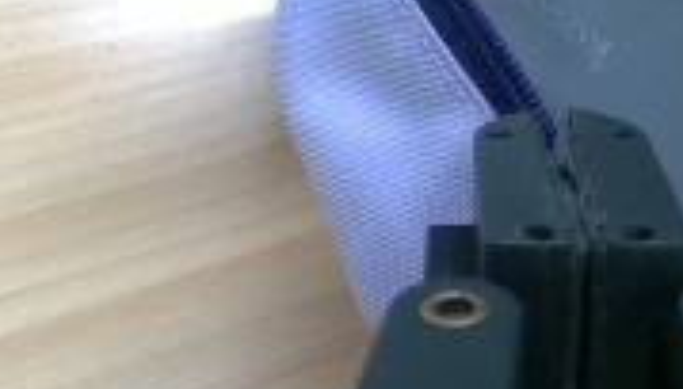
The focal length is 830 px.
Looking through the camera, point <85, 245> is about 23.0cm away.
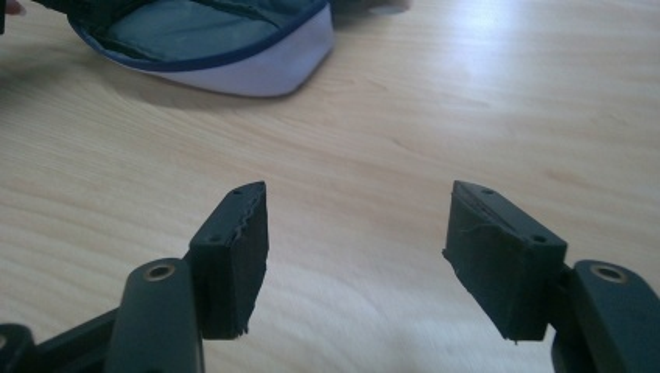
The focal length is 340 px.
Looking through the camera, point <229, 19> is about 30.5cm away.
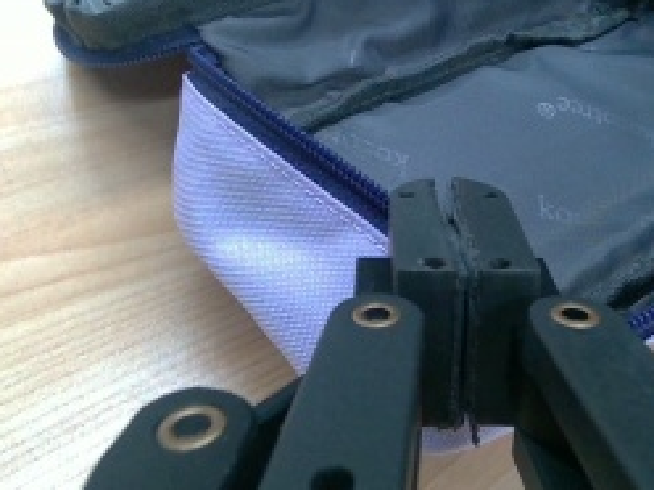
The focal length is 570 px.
Looking through the camera, point <589, 275> is about 17.3cm away.
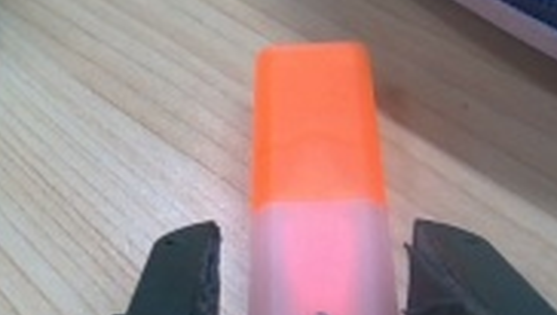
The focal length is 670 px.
Looking through the camera, point <114, 111> is about 15.5cm away.
